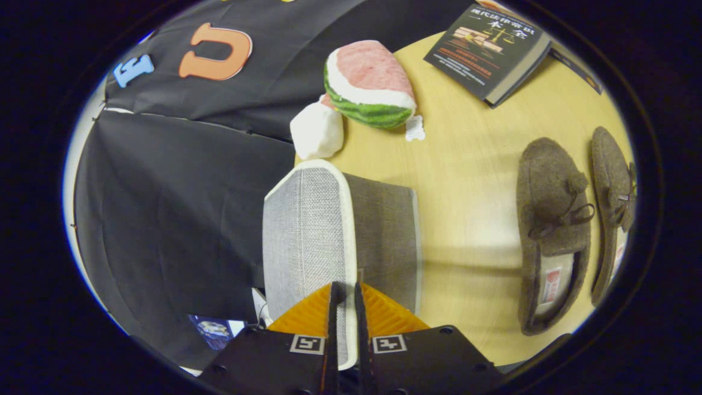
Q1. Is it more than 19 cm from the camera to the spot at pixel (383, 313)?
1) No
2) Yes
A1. 1) No

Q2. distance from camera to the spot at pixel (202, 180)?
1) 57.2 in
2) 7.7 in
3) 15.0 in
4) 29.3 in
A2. 4) 29.3 in

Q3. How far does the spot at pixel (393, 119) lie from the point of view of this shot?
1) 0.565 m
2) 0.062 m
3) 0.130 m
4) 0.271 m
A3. 4) 0.271 m

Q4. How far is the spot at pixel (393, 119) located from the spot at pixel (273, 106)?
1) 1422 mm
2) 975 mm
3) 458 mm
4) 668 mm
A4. 4) 668 mm

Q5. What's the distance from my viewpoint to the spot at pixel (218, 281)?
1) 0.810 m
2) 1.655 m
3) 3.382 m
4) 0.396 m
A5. 1) 0.810 m

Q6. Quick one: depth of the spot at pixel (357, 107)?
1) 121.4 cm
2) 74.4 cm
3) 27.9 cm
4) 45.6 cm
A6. 3) 27.9 cm

